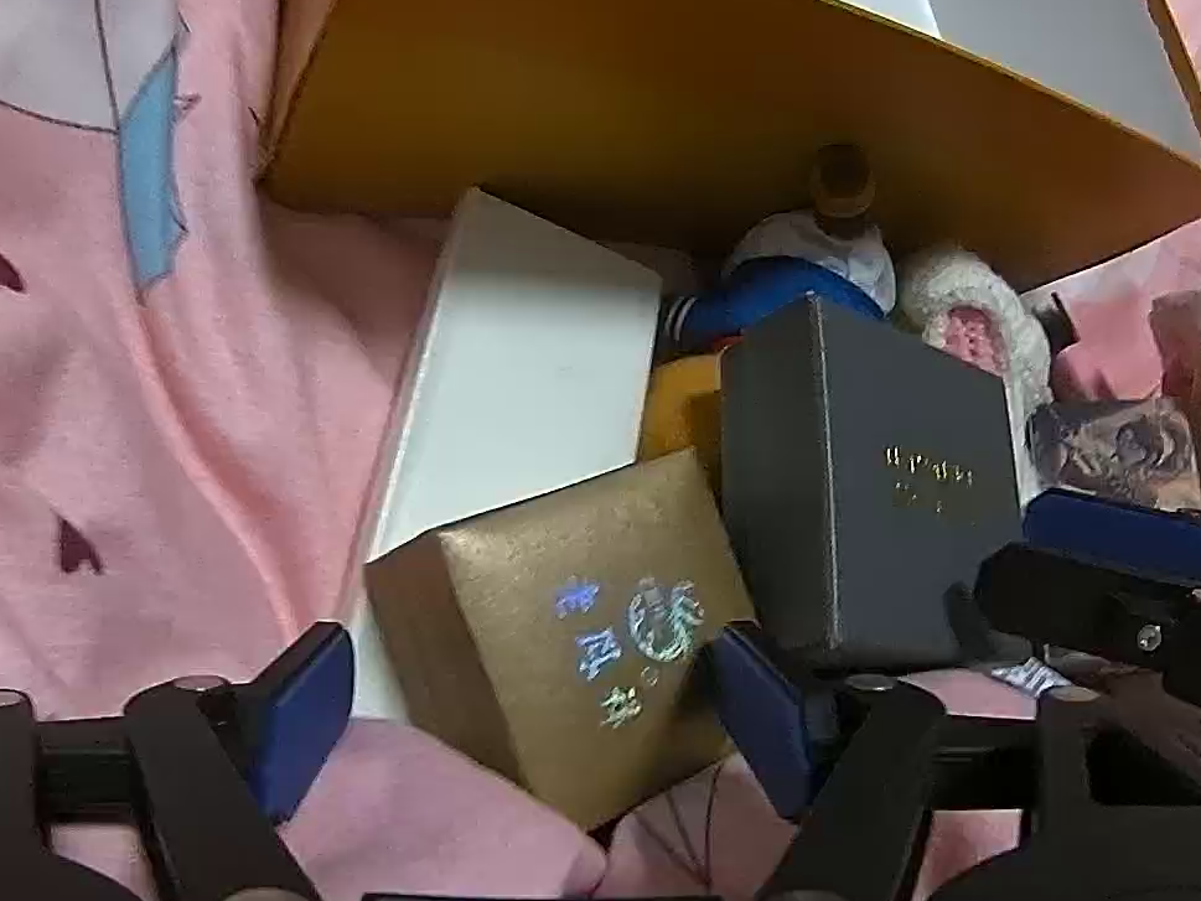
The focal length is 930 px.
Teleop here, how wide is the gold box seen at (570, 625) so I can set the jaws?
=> 67 mm
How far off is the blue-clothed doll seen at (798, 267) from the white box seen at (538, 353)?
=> 76 mm
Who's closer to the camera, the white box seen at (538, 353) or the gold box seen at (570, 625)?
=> the gold box
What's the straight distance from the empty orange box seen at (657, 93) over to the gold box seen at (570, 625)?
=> 116 mm
